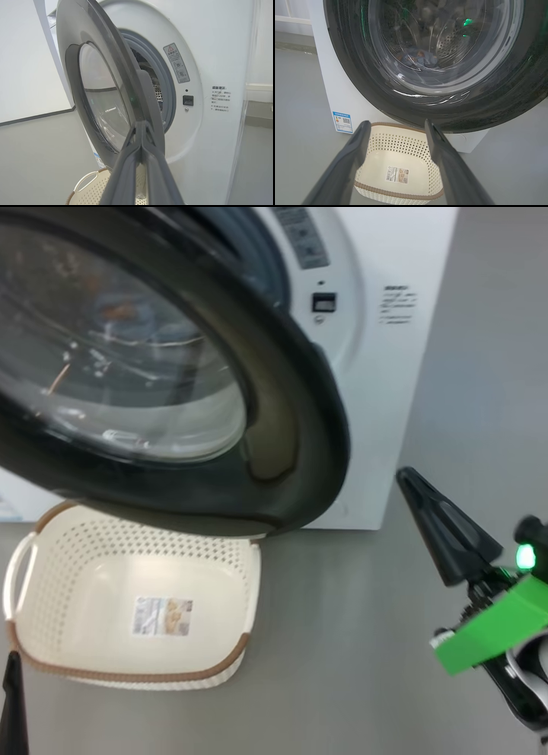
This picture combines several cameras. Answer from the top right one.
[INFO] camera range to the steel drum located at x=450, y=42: 36 cm
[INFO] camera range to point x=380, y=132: 52 cm
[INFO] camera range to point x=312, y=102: 70 cm
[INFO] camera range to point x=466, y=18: 32 cm
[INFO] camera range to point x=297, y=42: 97 cm
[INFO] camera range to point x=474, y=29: 33 cm
